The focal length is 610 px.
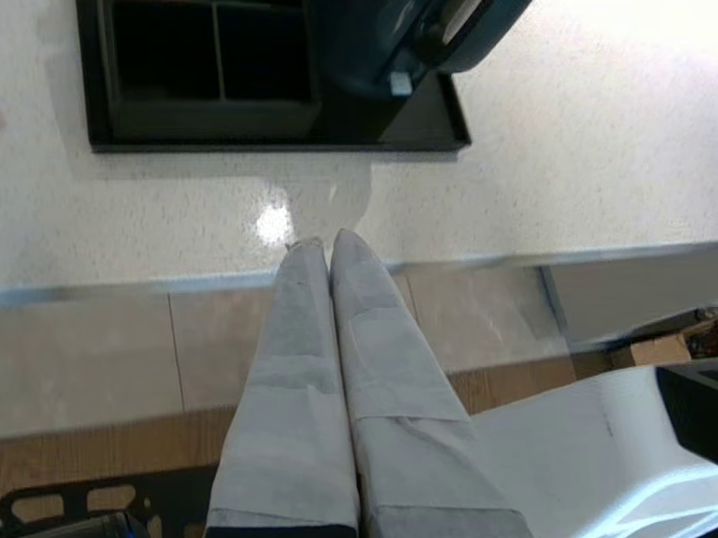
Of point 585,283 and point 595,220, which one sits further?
point 585,283

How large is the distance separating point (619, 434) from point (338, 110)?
0.37 metres

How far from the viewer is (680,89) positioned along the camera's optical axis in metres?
0.81

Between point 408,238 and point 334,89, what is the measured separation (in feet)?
0.50

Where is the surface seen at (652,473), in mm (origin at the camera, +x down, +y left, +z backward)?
(103, -145, -326)

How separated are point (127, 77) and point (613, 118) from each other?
542mm

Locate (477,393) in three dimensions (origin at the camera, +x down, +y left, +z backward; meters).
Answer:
(0.315, -0.290, -1.590)

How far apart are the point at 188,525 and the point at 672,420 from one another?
1.036 ft

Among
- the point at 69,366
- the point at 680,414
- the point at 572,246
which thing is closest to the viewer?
the point at 680,414

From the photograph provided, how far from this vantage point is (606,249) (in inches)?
26.51

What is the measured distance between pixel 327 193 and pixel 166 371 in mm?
873

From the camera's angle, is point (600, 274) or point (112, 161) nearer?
point (112, 161)

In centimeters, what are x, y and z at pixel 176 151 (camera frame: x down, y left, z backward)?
(-9.8, 15.2, -49.2)

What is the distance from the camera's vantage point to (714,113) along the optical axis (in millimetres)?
823

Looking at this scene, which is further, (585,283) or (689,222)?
(585,283)

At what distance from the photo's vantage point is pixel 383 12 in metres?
0.49

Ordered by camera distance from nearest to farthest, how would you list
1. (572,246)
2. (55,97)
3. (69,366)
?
(55,97) → (572,246) → (69,366)

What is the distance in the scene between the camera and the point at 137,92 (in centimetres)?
48.5

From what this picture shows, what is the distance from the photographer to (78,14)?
1.601 feet

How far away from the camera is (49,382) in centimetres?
116.5

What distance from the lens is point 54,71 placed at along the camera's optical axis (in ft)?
1.56

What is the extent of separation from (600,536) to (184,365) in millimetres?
1054

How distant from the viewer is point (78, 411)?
117.2 cm
